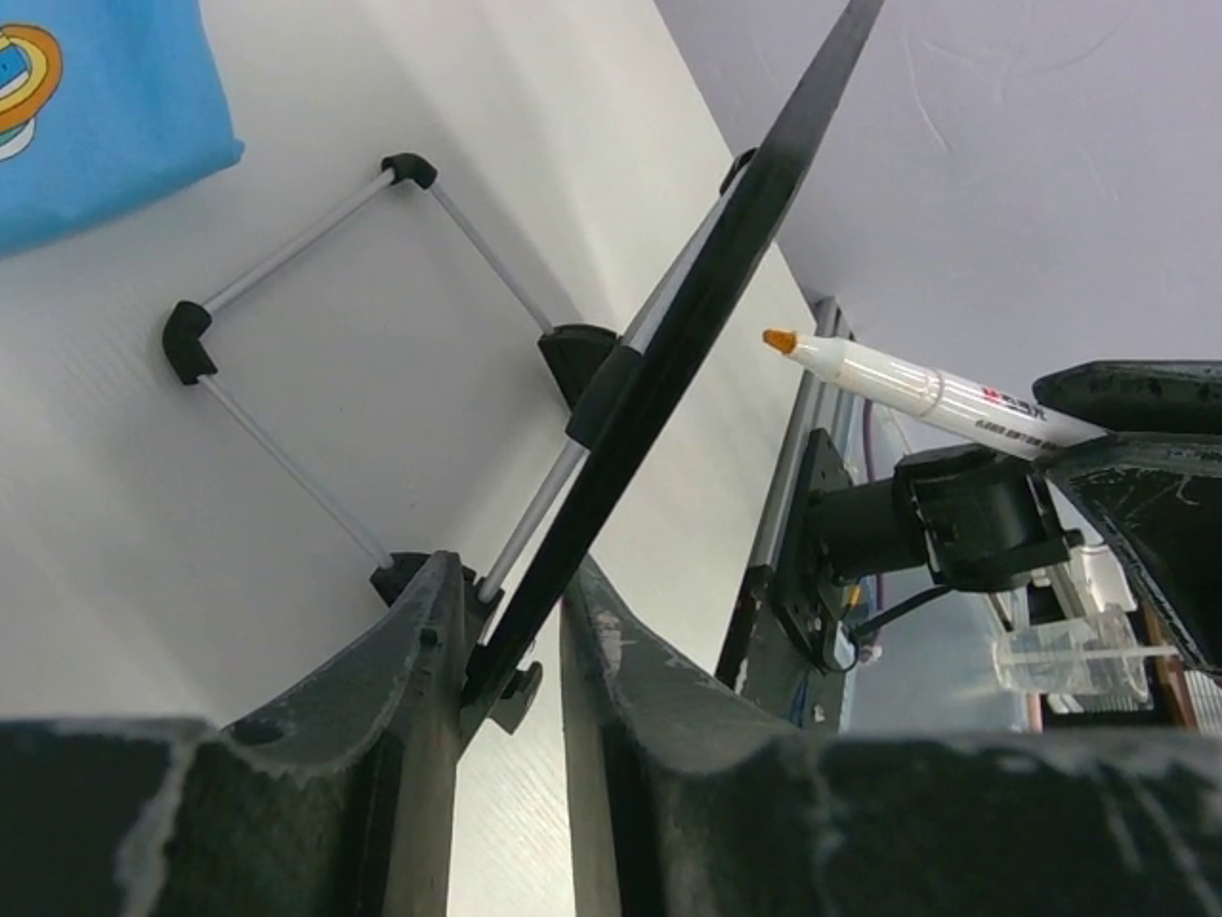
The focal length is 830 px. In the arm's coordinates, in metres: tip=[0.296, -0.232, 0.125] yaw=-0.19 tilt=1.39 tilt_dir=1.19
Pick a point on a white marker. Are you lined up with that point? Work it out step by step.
White marker: at (961, 405)
Where the gripper would land if lowered vertically: (197, 657)
Offset right in the picture ≈ 0.042 m
Offset up in the picture ≈ 0.023 m
Picture right, in the arm's axes = (cos(yaw), sin(yaw)) = (cos(-0.19), sin(-0.19)) = (0.982, -0.189)
Picture up, in the arm's axes = (-sin(yaw), cos(yaw)) = (0.189, 0.982)
Move = offset right · picture right + offset up · picture up = 0.042 · (0.982, -0.189) + 0.023 · (0.189, 0.982) = (0.046, 0.015) m
Target = tip + move = (0.296, -0.232) + (0.046, 0.015) = (0.342, -0.217) m
Length of the move = √(0.046² + 0.015²) = 0.048 m
Lined up (within 0.02 m)? 0.048 ≥ 0.02, so no
